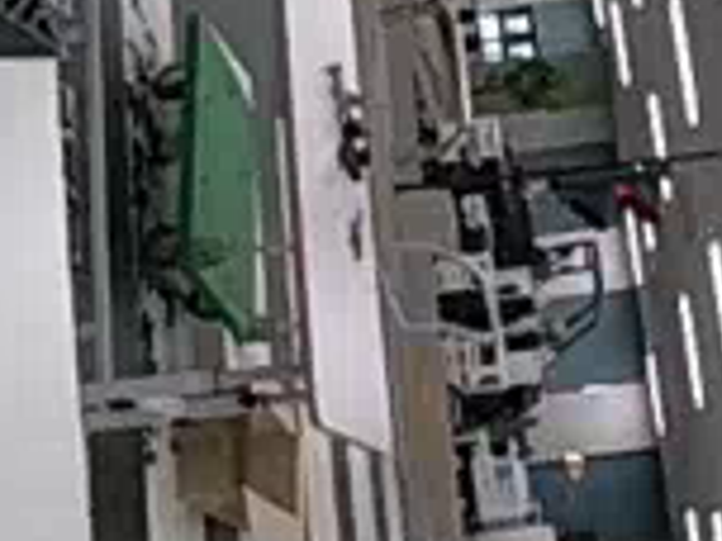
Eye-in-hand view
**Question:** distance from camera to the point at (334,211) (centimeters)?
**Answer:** 171.2

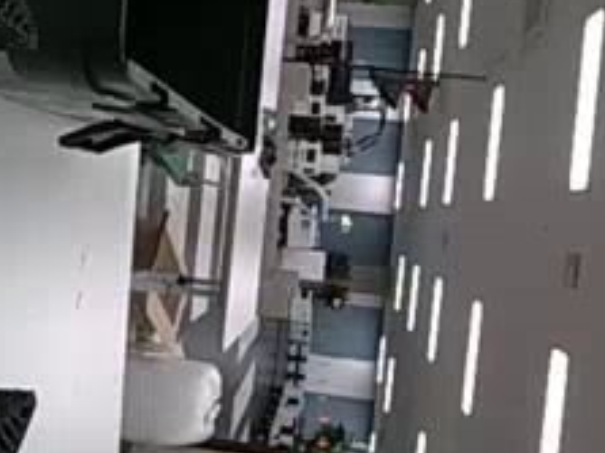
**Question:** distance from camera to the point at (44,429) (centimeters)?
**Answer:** 49.2

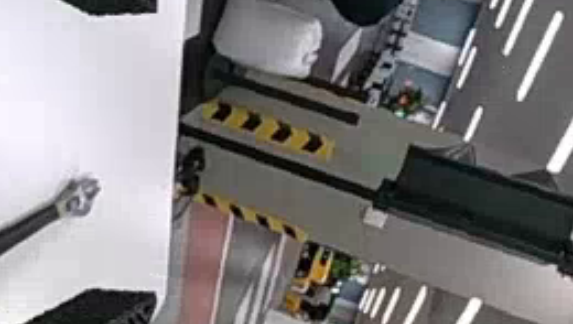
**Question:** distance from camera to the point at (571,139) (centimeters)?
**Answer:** 401.8

